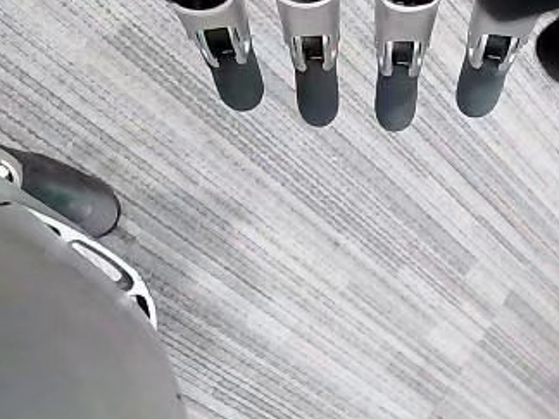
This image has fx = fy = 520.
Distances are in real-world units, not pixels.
<question>How far is pixel (49,142) located from pixel (6,73)?</question>
<answer>7 cm</answer>
<question>Camera-to-pixel (449,223) range?</question>
<answer>68 cm</answer>
<question>Pixel (245,247) — depth?</question>
<answer>61 cm</answer>
<question>What's the distance to pixel (502,230) from the camera position?</question>
<answer>70 cm</answer>
<question>I need to know if pixel (49,142) is closer than 20 cm to the camera.</question>
<answer>nope</answer>
